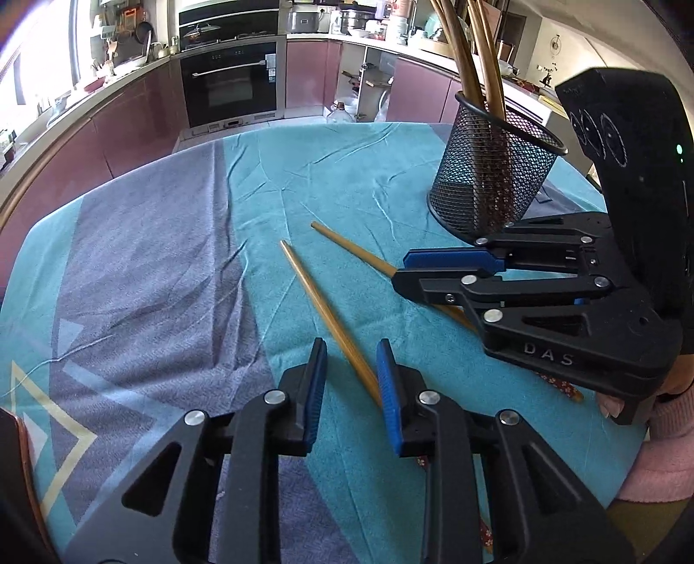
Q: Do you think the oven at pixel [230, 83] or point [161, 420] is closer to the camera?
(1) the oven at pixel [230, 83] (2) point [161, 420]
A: 2
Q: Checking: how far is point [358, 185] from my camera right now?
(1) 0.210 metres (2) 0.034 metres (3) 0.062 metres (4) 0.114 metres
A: 1
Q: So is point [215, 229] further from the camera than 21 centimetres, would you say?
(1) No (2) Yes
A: 1
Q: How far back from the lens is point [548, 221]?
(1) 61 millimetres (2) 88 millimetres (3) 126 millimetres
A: 3
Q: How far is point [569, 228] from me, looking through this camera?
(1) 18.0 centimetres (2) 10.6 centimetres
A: 2
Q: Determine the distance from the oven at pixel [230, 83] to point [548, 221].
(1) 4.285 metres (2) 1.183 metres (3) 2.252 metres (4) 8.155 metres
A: 3
